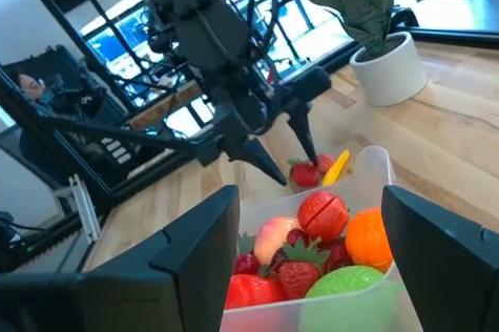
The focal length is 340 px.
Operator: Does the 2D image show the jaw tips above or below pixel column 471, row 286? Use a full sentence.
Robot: In the 2D image, the jaw tips are above pixel column 471, row 286.
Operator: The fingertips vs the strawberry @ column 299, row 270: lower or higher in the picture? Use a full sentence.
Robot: The fingertips are higher in the picture.
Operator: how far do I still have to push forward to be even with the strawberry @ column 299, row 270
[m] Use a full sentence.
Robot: In the gripper's forward direction, the gap from the tips to the strawberry @ column 299, row 270 measures 0.118 m.
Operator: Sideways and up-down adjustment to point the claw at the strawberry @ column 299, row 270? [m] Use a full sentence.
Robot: In the wrist camera view, aligning the jaws with the strawberry @ column 299, row 270 takes a move of 0.000 m to the left and 0.132 m down.
